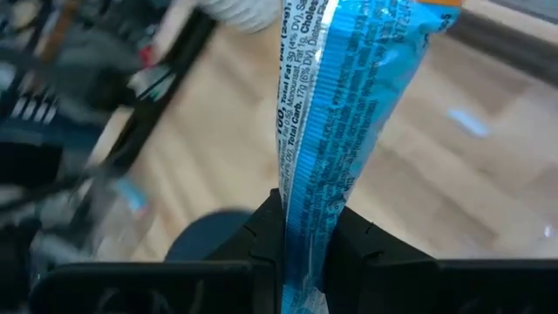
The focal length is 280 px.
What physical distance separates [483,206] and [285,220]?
25.8 cm

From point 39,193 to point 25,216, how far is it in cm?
9.5

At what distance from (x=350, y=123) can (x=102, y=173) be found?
66.2cm

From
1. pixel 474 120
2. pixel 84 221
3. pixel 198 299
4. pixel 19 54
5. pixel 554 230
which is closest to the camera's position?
pixel 198 299

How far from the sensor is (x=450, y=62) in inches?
11.35

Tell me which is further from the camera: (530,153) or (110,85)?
(110,85)

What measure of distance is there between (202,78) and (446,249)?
0.464 metres

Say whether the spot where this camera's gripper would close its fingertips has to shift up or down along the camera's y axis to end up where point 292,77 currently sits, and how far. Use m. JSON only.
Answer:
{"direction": "up", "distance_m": 0.036}

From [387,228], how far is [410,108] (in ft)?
0.430

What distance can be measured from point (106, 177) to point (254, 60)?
411 millimetres

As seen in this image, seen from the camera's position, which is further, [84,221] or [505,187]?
[84,221]

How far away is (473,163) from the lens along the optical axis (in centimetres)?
26.4

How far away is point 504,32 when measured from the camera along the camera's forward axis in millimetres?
251

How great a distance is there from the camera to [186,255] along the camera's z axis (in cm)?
46.8

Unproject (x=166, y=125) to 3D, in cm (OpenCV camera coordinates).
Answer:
(-22.7, -6.1, 58.0)

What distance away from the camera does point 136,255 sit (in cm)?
56.1

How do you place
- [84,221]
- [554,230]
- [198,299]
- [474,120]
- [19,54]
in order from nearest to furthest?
[198,299]
[554,230]
[474,120]
[19,54]
[84,221]

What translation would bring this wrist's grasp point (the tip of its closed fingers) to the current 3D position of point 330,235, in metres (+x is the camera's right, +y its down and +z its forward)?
(0.004, 0.004, -0.031)

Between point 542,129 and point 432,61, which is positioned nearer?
point 542,129

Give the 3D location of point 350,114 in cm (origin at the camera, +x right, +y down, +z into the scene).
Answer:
(1.6, -0.9, 6.2)

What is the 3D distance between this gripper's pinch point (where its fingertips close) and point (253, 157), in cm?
32.0

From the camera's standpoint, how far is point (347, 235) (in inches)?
2.79

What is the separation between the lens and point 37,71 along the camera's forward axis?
0.442m

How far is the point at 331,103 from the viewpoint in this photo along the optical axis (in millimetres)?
61

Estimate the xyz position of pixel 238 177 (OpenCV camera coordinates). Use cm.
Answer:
(-6.0, 3.4, 43.6)

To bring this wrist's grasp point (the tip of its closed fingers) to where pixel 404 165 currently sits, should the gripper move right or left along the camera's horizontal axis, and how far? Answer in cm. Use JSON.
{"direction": "right", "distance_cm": 12.4}

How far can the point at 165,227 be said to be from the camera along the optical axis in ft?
1.716
